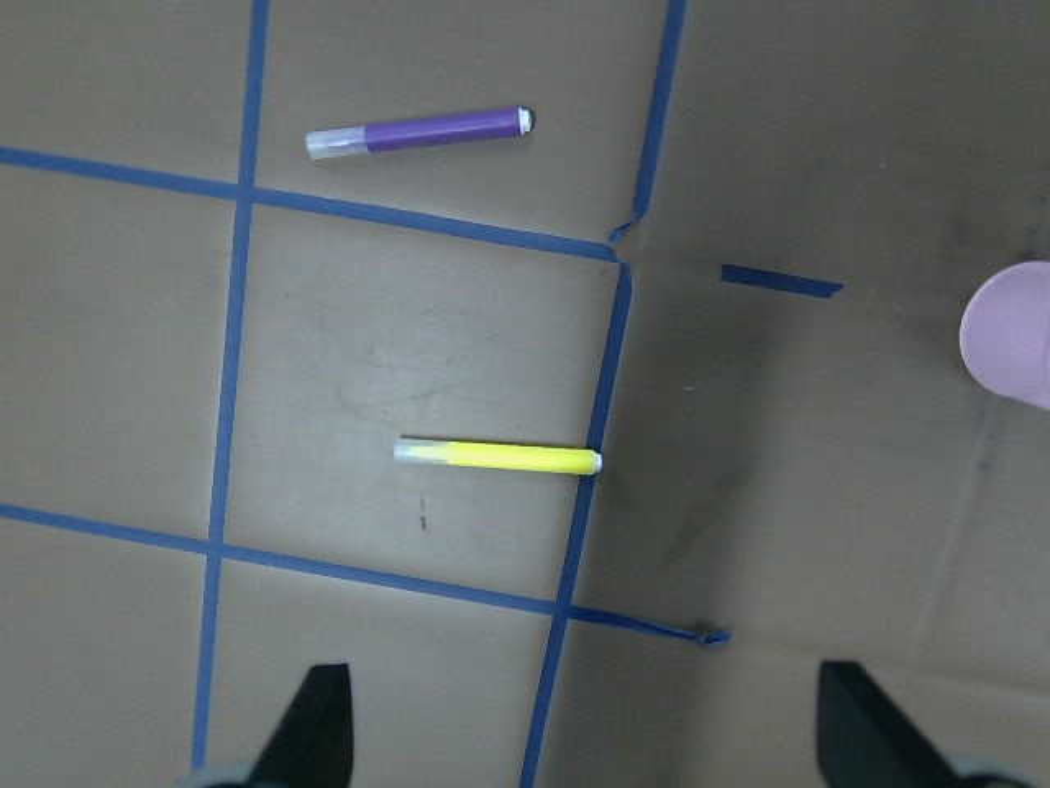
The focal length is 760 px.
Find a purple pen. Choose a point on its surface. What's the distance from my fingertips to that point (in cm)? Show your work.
Where the fingertips would meet: at (587, 670), depth ≈ 16.0 cm
Purple pen: at (512, 122), depth ≈ 44.1 cm
Ahead = object depth - fingertip depth = 44.1 - 16.0 = 28.1 cm
Right of the fingertips ≈ -2.3 cm
Down from the fingertips ≈ -21.6 cm
Distance = sqrt(ahead^2 + right^2 + down^2) = sqrt(28.1^2 + (-2.3)^2 + (-21.6)^2) = 35.5 cm
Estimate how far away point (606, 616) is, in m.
0.514
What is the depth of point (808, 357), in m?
0.472
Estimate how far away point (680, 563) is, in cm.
50.4
